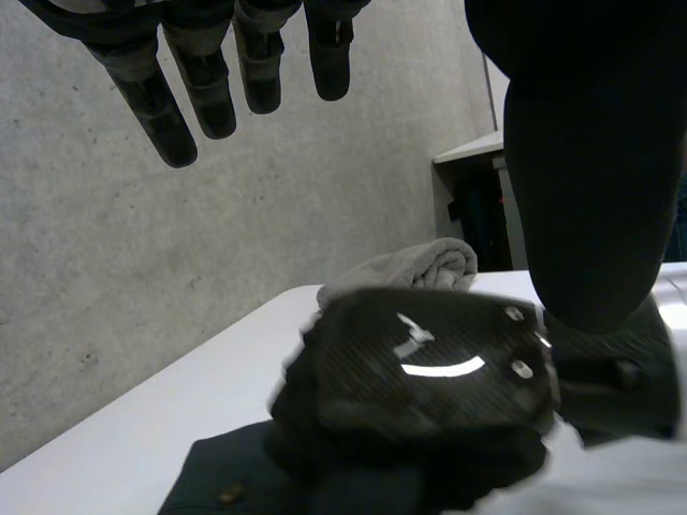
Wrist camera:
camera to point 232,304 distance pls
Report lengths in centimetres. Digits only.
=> 81.9
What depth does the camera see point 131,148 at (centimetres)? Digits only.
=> 67.3
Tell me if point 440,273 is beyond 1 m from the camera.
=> No.
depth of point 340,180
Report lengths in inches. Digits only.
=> 45.2
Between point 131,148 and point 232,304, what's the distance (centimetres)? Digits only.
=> 32.7
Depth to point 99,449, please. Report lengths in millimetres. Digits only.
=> 493
